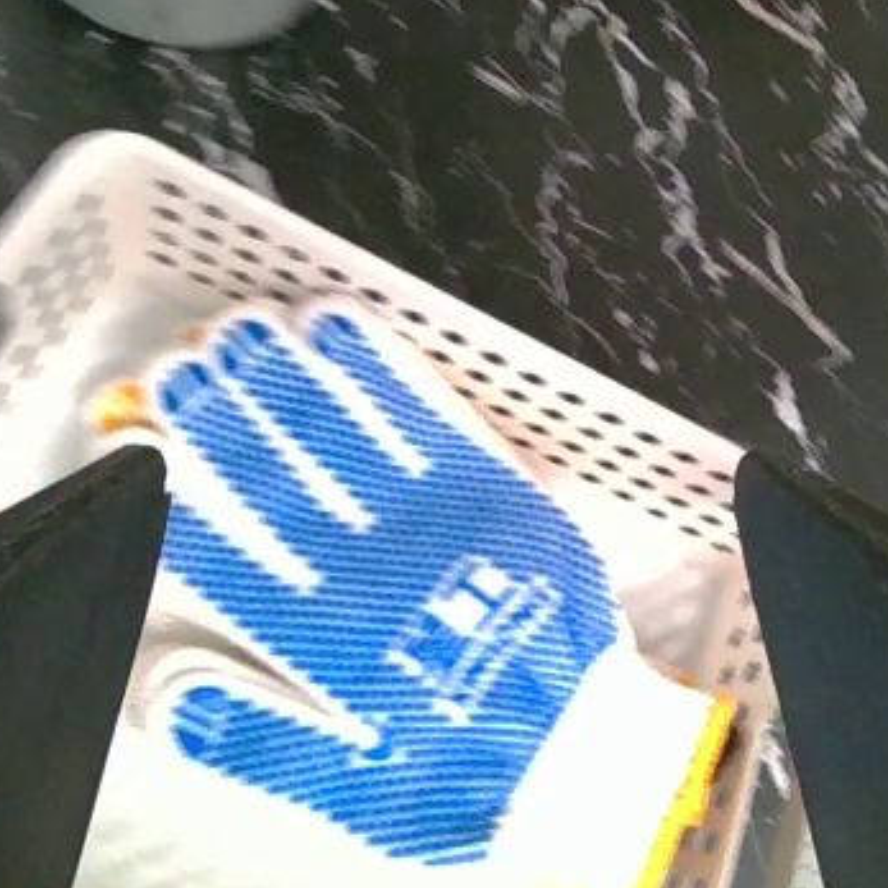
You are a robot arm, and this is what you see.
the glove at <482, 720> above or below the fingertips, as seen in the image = below
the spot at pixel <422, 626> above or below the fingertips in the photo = below
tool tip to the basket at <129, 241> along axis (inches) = 6.8
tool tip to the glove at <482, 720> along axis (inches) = 1.2
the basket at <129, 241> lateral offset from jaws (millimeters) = left: 115
